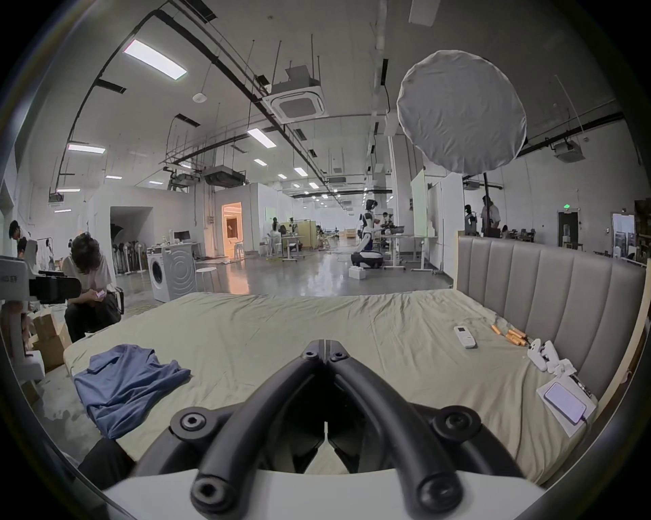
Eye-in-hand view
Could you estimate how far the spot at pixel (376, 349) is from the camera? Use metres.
Around 0.60 m
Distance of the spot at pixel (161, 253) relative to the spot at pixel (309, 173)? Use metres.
Around 6.84 m
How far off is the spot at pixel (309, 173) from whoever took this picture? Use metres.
Around 7.61 m
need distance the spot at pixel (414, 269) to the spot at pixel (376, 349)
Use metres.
Around 3.63 m
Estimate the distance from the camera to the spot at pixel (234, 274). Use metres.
Around 4.41 m
